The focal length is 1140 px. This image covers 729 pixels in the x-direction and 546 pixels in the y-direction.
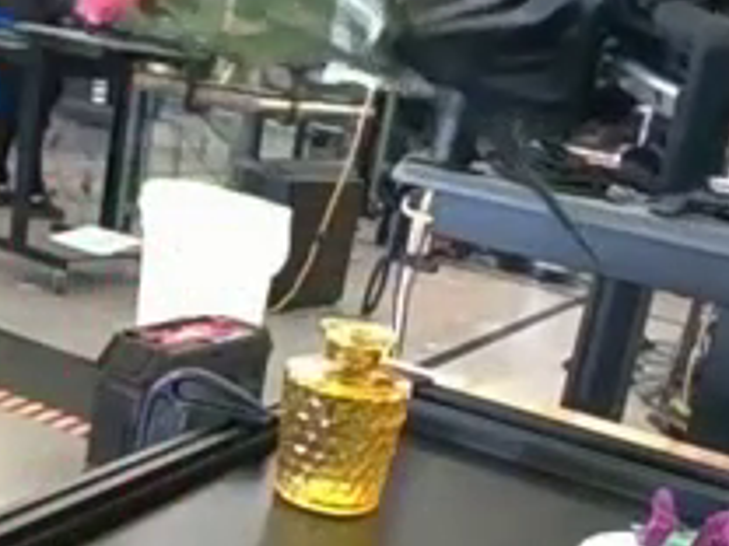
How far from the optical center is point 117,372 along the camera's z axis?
8.203 feet

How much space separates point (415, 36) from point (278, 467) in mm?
283

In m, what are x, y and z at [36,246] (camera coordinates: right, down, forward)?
(-1.269, -0.096, 4.368)

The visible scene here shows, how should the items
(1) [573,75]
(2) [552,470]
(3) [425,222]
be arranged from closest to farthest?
(1) [573,75] → (2) [552,470] → (3) [425,222]

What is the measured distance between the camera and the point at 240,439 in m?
0.692

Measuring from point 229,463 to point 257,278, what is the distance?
8.806 feet

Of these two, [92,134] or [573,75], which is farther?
[92,134]

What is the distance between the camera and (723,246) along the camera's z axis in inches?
42.45

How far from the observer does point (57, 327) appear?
149.42 inches

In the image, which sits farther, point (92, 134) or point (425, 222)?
point (92, 134)

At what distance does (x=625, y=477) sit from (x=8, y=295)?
3.626 meters

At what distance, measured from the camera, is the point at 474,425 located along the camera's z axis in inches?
31.52

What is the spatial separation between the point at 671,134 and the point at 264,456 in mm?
362

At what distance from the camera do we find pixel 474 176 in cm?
119.8

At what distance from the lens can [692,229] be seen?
3.682ft

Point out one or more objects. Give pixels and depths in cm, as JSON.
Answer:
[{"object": "yellow vase", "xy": [338, 421], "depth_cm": 61.6}]

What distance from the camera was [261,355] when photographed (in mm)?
2870

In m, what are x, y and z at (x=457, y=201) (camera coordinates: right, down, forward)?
(0.091, -0.069, 1.172)
